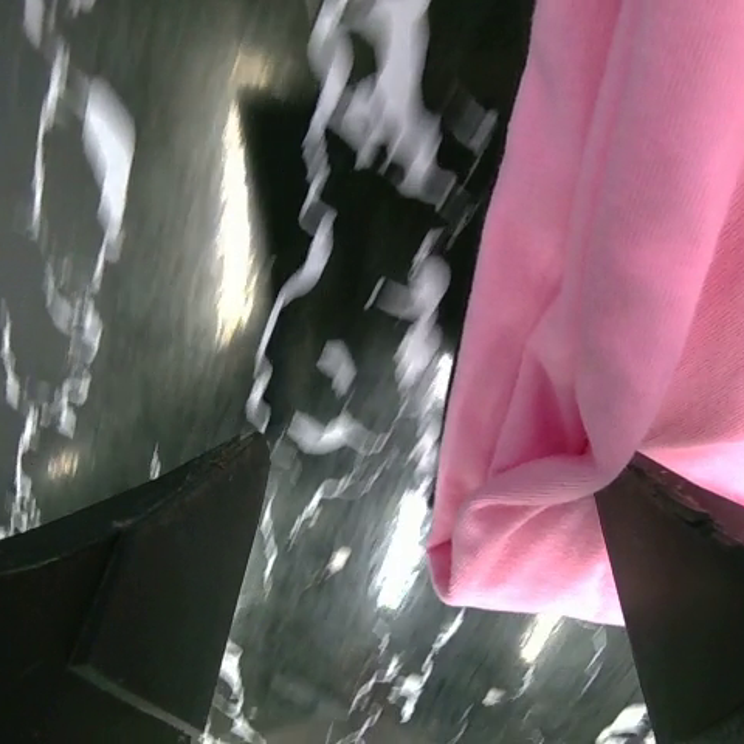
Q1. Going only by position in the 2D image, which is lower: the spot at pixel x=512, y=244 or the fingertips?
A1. the fingertips

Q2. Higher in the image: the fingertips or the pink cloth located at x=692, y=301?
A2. the pink cloth located at x=692, y=301

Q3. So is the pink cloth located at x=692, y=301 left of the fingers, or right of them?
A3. right

